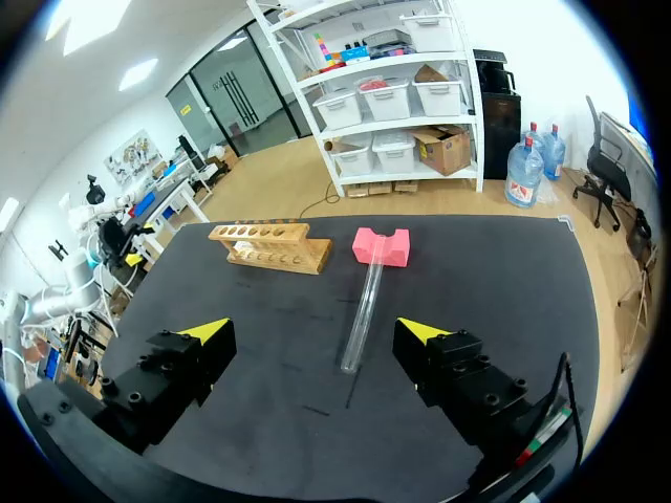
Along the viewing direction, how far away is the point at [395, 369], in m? roughly 0.222m
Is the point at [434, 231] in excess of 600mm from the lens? no
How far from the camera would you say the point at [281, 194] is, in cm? roughly 230.2cm
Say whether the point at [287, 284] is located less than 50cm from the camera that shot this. yes
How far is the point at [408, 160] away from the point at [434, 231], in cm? roughly 124.6cm
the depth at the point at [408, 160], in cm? roughly 137.5cm
